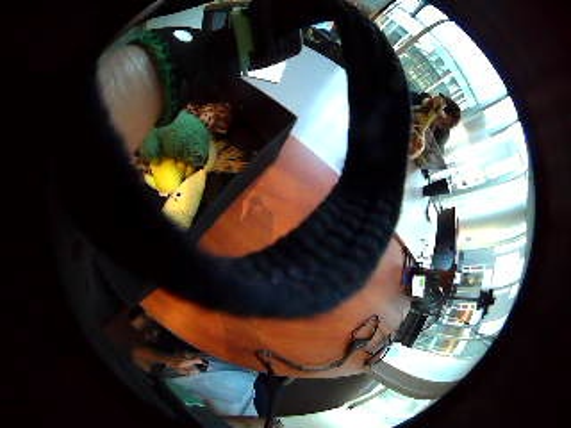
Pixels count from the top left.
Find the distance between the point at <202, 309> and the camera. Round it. approximately 0.22 metres
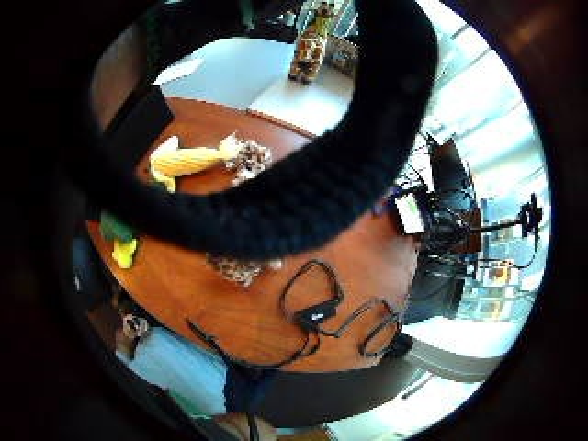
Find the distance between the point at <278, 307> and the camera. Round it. approximately 0.27 metres
